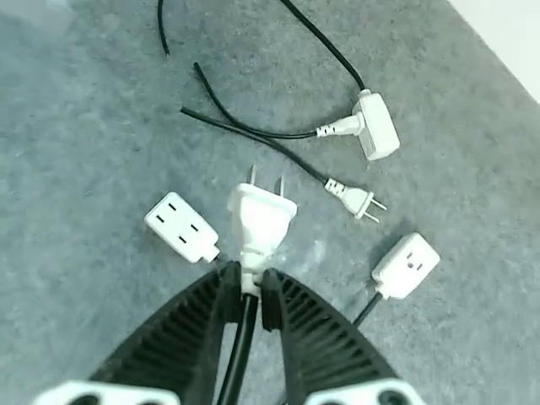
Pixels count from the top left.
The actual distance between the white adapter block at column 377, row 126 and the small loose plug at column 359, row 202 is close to 2.4 in.
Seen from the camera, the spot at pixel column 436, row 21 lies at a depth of 14.2 in.
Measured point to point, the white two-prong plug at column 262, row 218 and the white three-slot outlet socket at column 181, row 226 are 5.9 in apart.
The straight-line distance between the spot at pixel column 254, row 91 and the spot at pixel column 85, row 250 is 7.1 in.
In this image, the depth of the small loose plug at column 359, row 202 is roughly 12.3 in.
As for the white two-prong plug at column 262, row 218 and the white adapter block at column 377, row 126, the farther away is the white adapter block.
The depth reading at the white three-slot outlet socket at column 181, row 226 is 10.8 in.
